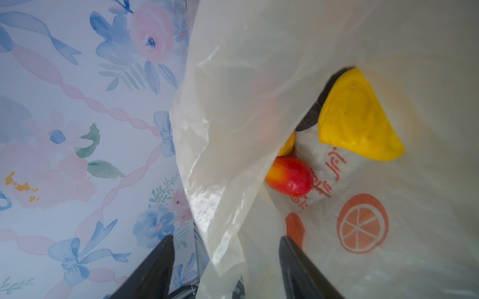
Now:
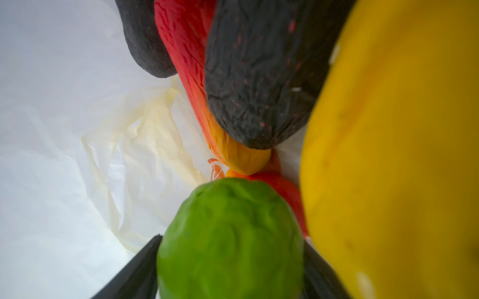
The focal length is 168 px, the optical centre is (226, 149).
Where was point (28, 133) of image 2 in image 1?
[102, 108]
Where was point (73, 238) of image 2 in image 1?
[93, 203]
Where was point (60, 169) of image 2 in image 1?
[109, 142]
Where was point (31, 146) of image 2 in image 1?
[98, 118]
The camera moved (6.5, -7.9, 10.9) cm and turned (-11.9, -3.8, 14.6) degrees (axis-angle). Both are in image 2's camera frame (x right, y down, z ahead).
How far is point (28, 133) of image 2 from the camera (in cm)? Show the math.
In image 1: (102, 108)
Lens distortion: small
With the camera's turn undone = (102, 108) rotated by (11.9, 3.8, -14.6) degrees = (102, 105)
Shift in x = 102 − 28 = 74 px
Pixels from centre = 102 − 226 = -124 px
Depth = (focal length × move right − pixels from centre × move ahead) / shift = (168 × 6.5 − (-124) × 10.9) / 74 = (1092 − (-1351.6)) / 74 = 2443.6 / 74 = 33.0 cm
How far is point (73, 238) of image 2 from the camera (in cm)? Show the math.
In image 1: (93, 203)
Lens distortion: small, but non-square pixels can throw off triangulation
Estimated depth ≈ 40.1 cm
